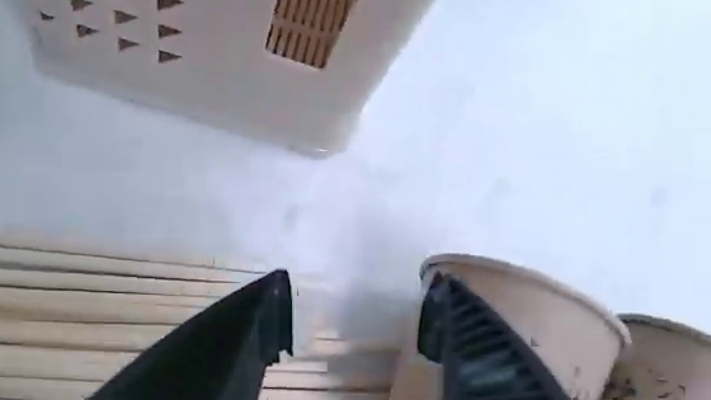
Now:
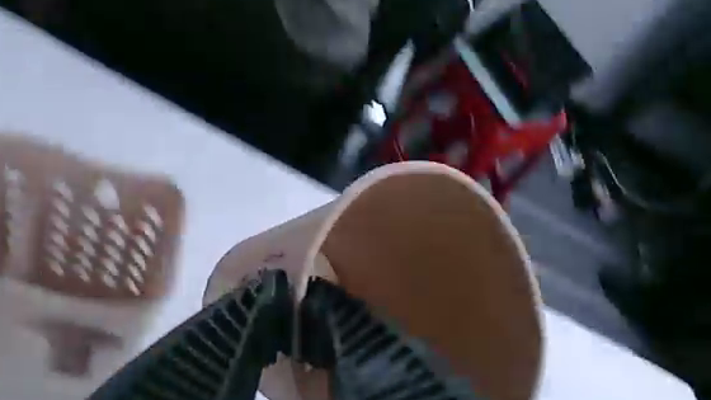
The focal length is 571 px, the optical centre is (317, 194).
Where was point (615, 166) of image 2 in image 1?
out of view
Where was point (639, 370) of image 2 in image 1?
out of view
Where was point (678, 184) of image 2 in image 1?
out of view
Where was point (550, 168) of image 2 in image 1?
out of view
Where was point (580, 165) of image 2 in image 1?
out of view
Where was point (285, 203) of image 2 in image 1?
out of view
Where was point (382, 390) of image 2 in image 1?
on the gripper
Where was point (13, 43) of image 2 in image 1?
out of view
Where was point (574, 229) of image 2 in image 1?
out of view
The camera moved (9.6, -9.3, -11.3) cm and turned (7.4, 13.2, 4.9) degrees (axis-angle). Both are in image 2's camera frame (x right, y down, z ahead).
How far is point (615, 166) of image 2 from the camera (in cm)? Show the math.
Match in image 1: out of view, so can't triangulate
Depth by eye: about 215.5 cm
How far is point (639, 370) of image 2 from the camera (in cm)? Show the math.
Match in image 1: out of view, so can't triangulate
Depth by eye: about 57.3 cm
